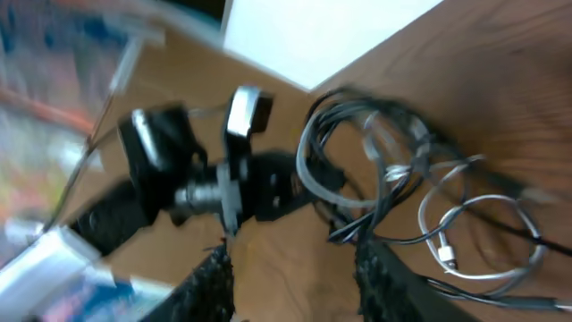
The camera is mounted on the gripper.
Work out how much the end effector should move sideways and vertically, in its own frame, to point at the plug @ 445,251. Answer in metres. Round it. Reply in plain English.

To line the gripper up with the plug @ 445,251 in its own frame, it should move 0.17 meters to the right and 0.15 meters down.

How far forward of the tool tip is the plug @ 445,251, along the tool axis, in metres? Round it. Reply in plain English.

The plug @ 445,251 is 0.17 meters ahead.

